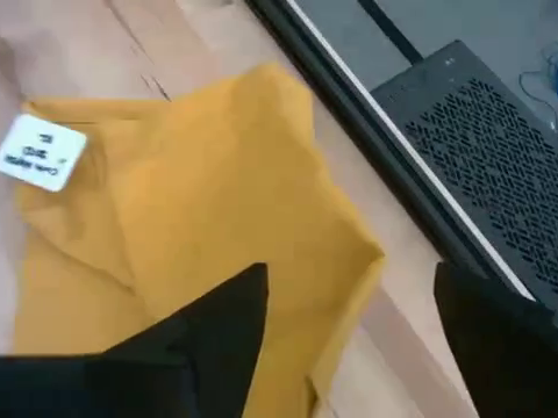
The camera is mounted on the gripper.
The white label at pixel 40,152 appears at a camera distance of 9 in.
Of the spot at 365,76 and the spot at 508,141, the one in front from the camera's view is the spot at 508,141.
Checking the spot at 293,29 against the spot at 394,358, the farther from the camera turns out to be the spot at 293,29.
